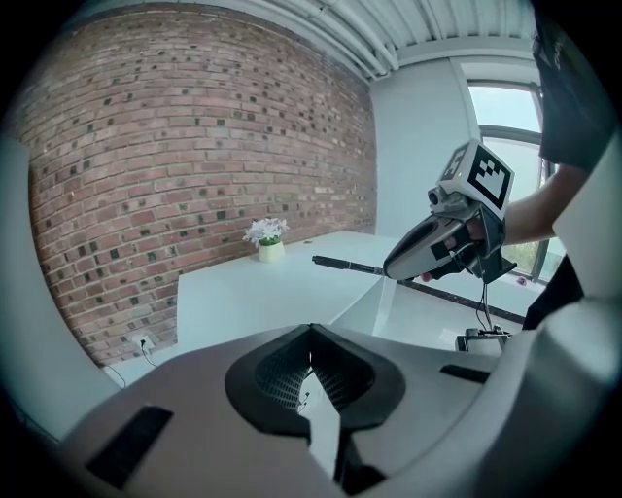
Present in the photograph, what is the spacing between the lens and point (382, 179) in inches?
62.78

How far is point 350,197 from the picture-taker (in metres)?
1.33

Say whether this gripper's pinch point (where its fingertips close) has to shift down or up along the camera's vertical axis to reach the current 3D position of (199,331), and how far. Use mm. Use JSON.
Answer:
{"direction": "down", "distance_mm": 138}

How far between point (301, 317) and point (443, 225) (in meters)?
0.33

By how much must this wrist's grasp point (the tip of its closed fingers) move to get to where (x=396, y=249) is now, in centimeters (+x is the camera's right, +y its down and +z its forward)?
(10.5, -5.5, 6.7)

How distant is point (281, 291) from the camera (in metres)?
0.45

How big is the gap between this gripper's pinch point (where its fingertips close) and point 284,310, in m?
0.28

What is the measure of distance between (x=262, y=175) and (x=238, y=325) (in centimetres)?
75.4

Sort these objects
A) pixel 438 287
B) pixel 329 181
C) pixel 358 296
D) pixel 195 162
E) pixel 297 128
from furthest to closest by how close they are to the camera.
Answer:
pixel 438 287, pixel 329 181, pixel 297 128, pixel 195 162, pixel 358 296

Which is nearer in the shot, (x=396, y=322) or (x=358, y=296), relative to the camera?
(x=358, y=296)

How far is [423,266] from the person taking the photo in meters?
0.14

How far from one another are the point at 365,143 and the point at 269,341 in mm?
1868

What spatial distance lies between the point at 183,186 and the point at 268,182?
445 mm

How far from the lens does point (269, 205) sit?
0.82 metres

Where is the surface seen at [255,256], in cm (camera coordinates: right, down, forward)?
(-29.5, 3.1, 75.8)

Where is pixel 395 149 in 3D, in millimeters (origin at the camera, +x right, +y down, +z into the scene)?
(988, -1183, 1376)

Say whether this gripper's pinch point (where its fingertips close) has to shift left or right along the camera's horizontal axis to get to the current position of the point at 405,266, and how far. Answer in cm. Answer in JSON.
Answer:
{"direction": "right", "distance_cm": 10.5}

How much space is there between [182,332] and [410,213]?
6.620ft

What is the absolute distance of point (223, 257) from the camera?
0.70m

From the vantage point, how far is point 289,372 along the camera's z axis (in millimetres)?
78

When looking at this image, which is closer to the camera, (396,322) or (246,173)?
(246,173)

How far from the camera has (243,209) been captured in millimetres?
728

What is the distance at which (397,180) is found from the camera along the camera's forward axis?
147.6 cm

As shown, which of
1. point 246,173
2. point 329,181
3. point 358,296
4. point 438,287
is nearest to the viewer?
point 358,296

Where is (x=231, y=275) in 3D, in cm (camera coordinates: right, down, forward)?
(-31.7, 10.2, 55.0)

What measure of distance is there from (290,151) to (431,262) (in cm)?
97.3

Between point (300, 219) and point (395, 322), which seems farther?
point (395, 322)
